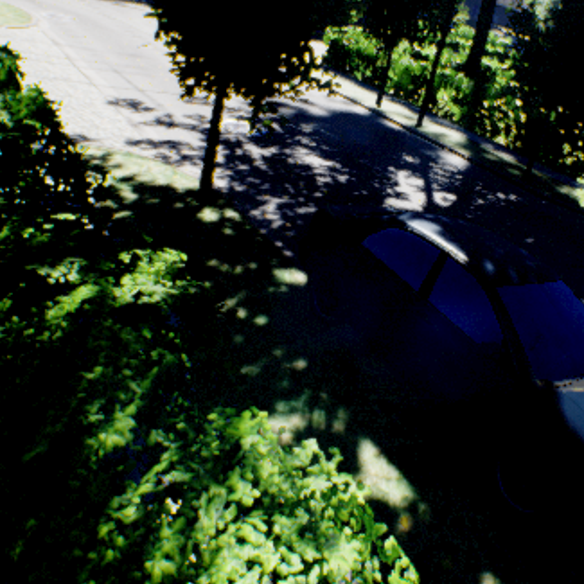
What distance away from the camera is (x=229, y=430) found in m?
2.95

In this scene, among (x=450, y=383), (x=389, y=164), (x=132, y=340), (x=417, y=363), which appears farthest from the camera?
(x=389, y=164)

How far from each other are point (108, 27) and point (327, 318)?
68.3 ft

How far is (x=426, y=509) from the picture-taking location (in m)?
4.87

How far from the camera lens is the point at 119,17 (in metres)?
26.1

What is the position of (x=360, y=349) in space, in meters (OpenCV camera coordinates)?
(0.82, 0.63, 6.68)

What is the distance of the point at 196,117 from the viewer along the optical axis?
14128 mm

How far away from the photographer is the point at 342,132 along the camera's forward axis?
16019 millimetres

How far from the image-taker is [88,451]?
2.97 m

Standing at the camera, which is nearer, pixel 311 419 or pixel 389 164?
pixel 311 419

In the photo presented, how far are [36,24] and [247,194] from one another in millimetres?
14563

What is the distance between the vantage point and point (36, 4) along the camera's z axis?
78.9 feet

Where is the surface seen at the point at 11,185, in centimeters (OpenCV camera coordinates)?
(-223, -91, 508)

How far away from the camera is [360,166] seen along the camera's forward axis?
1335cm

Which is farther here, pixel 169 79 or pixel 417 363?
pixel 169 79

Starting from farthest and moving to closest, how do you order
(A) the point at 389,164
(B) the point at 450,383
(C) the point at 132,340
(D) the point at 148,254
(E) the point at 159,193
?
1. (A) the point at 389,164
2. (E) the point at 159,193
3. (B) the point at 450,383
4. (D) the point at 148,254
5. (C) the point at 132,340

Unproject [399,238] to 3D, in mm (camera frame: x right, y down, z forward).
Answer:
(1183, -593, 6086)

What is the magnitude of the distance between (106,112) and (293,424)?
32.6 ft

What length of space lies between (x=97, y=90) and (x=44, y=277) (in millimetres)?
11445

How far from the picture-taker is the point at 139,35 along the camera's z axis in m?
23.1

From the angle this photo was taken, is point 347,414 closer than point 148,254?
No

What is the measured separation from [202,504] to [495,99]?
63.4 feet

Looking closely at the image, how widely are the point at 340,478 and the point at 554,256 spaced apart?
9.27 m
